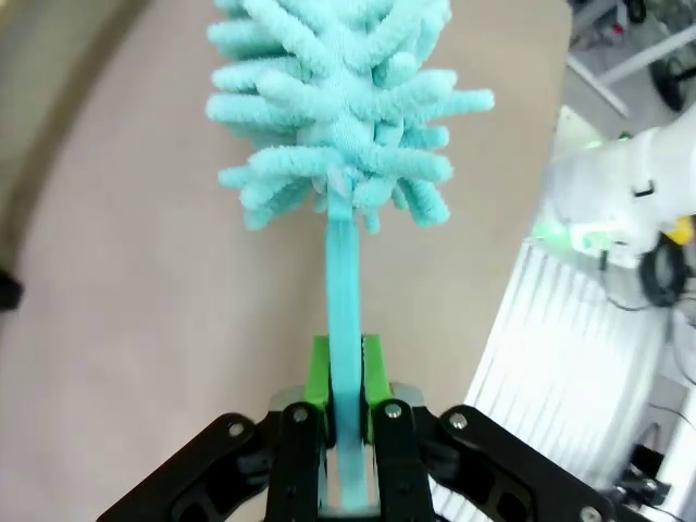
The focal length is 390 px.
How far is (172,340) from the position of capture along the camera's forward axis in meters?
0.281

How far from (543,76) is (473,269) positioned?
0.780 feet

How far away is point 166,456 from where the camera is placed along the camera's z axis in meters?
0.276

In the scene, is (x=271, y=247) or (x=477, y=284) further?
(x=477, y=284)

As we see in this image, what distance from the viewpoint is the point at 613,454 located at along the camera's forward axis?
53.3cm

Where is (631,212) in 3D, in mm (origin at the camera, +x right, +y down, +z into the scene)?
(355, -68, 403)

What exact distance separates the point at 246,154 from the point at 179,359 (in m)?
0.168

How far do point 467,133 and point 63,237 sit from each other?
363 mm

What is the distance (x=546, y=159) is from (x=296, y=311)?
0.944 feet

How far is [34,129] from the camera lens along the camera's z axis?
25.4 centimetres

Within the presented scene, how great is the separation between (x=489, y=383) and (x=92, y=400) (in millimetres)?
459

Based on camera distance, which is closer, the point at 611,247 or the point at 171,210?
the point at 171,210

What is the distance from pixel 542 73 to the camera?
1.190 ft

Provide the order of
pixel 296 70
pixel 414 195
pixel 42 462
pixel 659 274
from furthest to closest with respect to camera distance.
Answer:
pixel 659 274 > pixel 42 462 > pixel 414 195 > pixel 296 70

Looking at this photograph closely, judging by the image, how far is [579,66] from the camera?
1484 mm

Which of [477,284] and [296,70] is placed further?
[477,284]

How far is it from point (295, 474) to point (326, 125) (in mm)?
85

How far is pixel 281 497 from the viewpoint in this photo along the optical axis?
0.075 meters

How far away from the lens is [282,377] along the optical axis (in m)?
0.298

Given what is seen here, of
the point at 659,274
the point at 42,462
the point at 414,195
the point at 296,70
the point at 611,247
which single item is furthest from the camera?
the point at 659,274

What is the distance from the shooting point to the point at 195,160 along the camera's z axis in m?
0.287

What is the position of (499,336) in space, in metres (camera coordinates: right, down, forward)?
(0.201, 0.092, 0.493)

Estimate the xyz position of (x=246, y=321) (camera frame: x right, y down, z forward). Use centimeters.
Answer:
(-7.8, 4.2, 29.4)
